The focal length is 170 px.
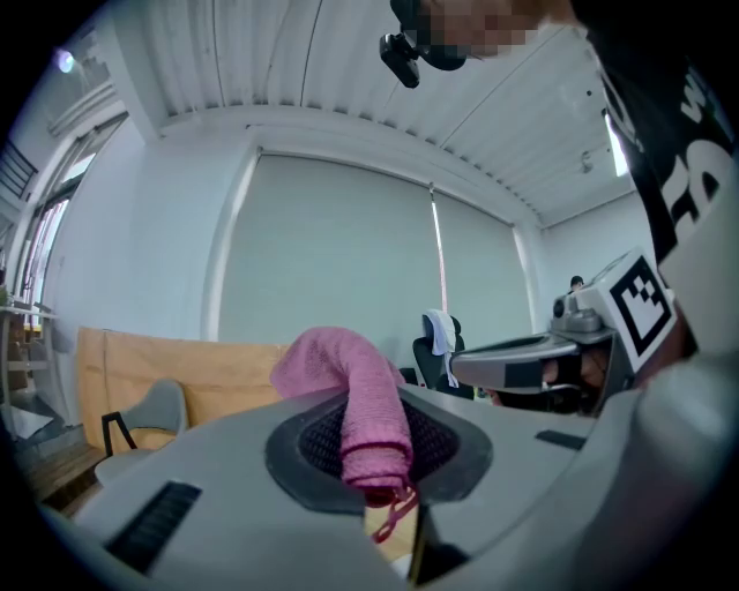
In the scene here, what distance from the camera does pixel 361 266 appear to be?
51.95 inches

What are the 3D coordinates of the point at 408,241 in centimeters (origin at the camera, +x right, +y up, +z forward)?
(32.7, 49.6, 151.1)

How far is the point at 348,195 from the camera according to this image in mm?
1392

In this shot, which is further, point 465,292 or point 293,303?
point 465,292

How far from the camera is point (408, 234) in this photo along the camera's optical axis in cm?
152.7

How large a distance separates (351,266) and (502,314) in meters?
1.86

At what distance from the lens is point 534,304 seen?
1991 mm

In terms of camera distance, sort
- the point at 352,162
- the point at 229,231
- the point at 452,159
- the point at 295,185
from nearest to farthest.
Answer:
the point at 229,231 < the point at 295,185 < the point at 352,162 < the point at 452,159

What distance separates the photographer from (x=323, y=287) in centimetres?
119.0

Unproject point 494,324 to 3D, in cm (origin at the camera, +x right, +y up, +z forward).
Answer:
(139.1, -32.2, 171.9)

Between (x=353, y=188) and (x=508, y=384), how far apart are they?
170.9 cm

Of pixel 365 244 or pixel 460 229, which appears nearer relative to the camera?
pixel 365 244

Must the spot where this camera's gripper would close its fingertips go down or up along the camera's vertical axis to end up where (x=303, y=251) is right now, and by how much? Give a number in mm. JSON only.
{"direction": "up", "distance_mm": 383}

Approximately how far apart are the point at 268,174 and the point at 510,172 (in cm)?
291.2

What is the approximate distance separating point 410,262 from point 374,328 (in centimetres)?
65.6

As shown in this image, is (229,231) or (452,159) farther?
(452,159)

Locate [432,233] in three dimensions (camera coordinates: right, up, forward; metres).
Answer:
(0.606, 0.632, 1.634)

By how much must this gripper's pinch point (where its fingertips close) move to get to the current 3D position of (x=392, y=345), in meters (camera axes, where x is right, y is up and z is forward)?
(0.145, -0.325, 1.189)

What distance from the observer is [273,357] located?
77.5 cm

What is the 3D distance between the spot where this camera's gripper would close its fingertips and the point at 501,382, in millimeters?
97

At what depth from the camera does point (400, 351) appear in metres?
1.31

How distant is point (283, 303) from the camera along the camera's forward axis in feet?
3.52

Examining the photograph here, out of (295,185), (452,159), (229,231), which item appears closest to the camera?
(229,231)

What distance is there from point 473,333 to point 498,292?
694mm

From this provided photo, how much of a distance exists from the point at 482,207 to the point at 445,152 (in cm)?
89.2

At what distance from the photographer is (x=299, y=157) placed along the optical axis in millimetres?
1313

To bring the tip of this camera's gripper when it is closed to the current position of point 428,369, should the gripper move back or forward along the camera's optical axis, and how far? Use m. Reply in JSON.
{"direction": "forward", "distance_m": 0.832}
